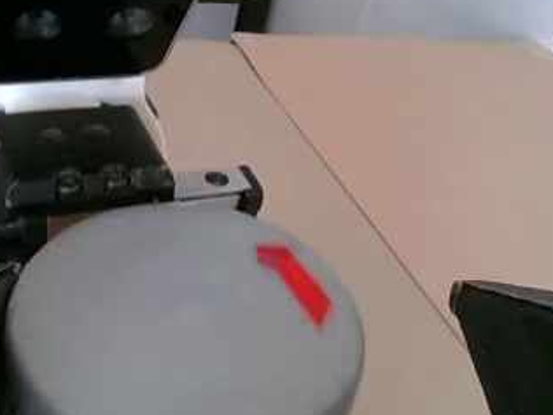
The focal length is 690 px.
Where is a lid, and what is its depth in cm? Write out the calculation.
Position in the image: (186, 335)
Endpoints: (9, 353), (363, 353)
Span in the image = 363 − 9 = 354 px
Real span ≈ 4.6 cm
Depth = focal length × real span ÷ span in the image = 690 × 4.6 ÷ 354 = 9.0 cm
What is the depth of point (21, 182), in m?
0.133
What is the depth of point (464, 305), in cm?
9.8
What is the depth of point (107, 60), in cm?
14.1
